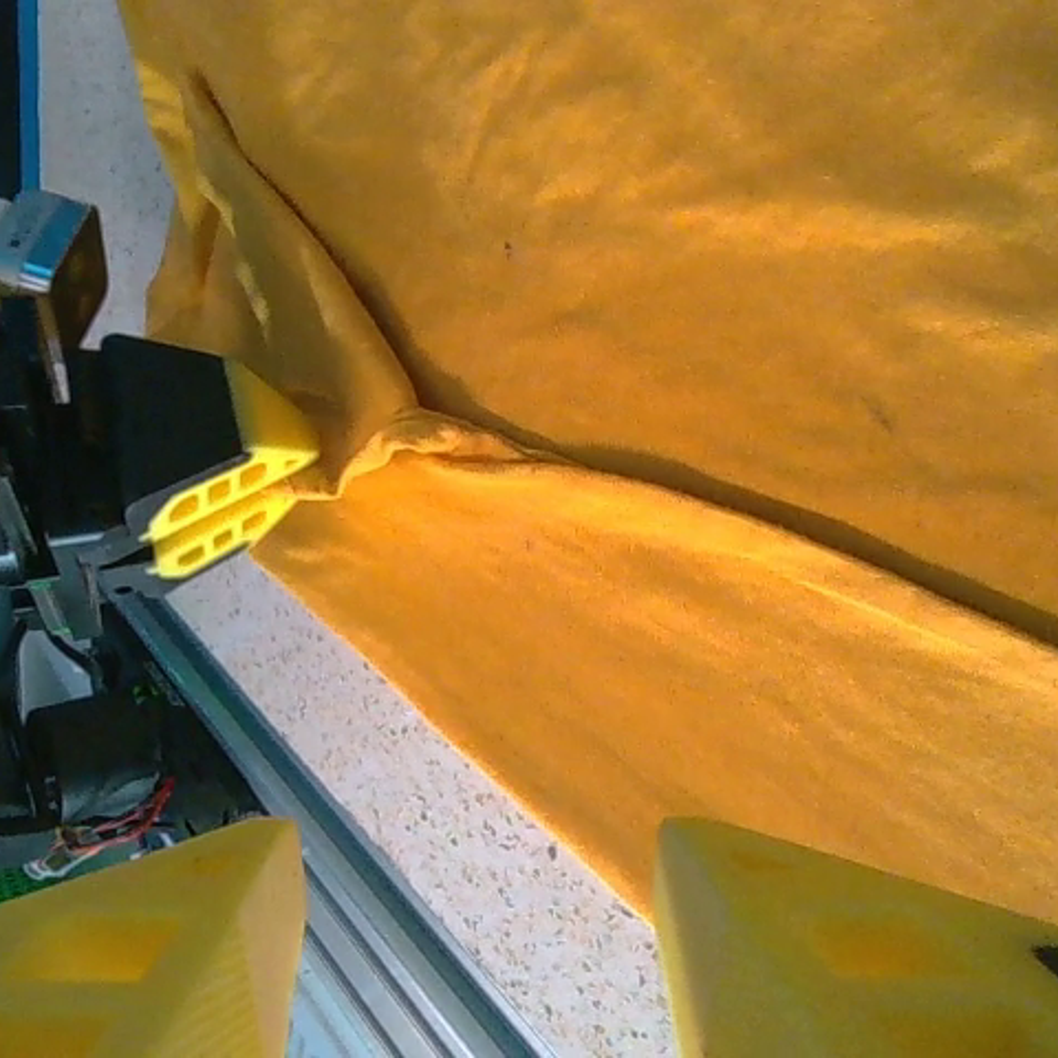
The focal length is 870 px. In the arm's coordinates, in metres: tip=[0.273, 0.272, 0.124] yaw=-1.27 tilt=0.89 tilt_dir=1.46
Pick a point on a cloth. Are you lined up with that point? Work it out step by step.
Cloth: pixel (717, 340)
Going straight down, the gripper lands at: (906, 661)
Offset right in the image ≈ -0.043 m
Offset up in the image ≈ 0.063 m
Image right, in the arm's axes = (cos(yaw), sin(yaw)) = (cos(-1.27), sin(-1.27)) = (0.296, -0.955)
Image up, in the arm's axes = (-sin(yaw), cos(yaw)) = (0.955, 0.296)
Move = offset right × image right + offset up × image up = -0.043 × (0.296, -0.955) + 0.063 × (0.955, 0.296) = (0.047, 0.060) m
Target = tip + move = (0.273, 0.272) + (0.047, 0.060) = (0.320, 0.332) m
Length of the move = √(0.047² + 0.060²) = 0.076 m
Lined up (within 0.02 m)? 0.076 ≥ 0.02, so no
